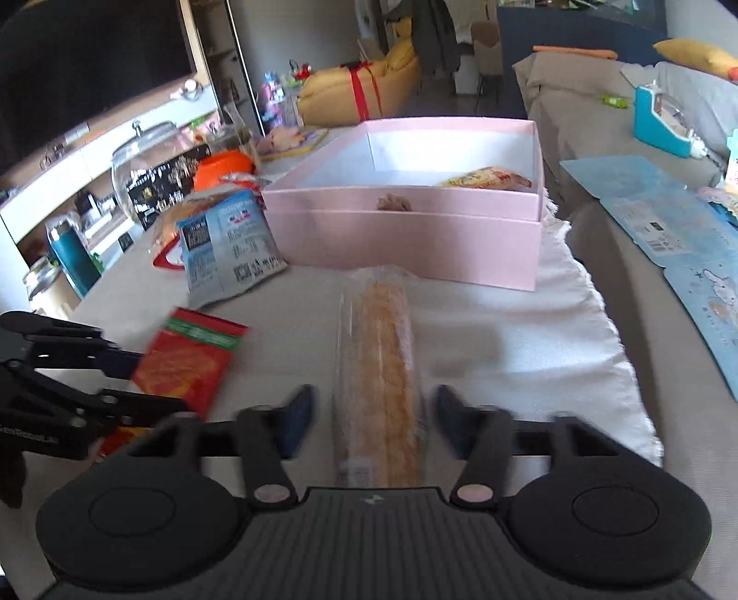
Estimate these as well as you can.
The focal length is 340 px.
the spot at (537, 246) z distance from camera - 18.2 centimetres
the spot at (516, 86) distance from viewpoint - 138.6 centimetres
the spot at (571, 190) camera depth - 56.7 centimetres
farther from viewpoint the spot at (209, 435) vs the spot at (580, 96) - the spot at (580, 96)
the spot at (430, 254) camera depth - 21.8 centimetres
distance from camera to the spot at (404, 63) - 148.3 centimetres
the spot at (209, 435) ↔ the spot at (516, 86) distance - 193.9 centimetres
